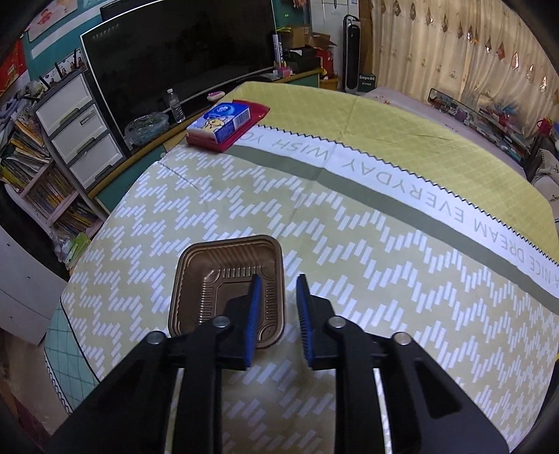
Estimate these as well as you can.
<question>Please determine whether pixel [117, 239] is closer to the camera than pixel [215, 306]. Yes or no?</question>
<answer>no</answer>
<question>Please determine whether pixel [268, 318] is closer to the camera than pixel [392, 155]. Yes or no?</question>
<answer>yes</answer>
<question>Please determine whether pixel [250, 221] is closer to the camera than pixel [425, 128]. Yes or no?</question>
<answer>yes</answer>
<question>Pixel [250, 221] and pixel [268, 321]: distance?</question>
<answer>About 3.6 inches apart.</answer>
<question>What's the distance to pixel [268, 321] from the camera position?</question>
<answer>Close to 4.4 inches.</answer>
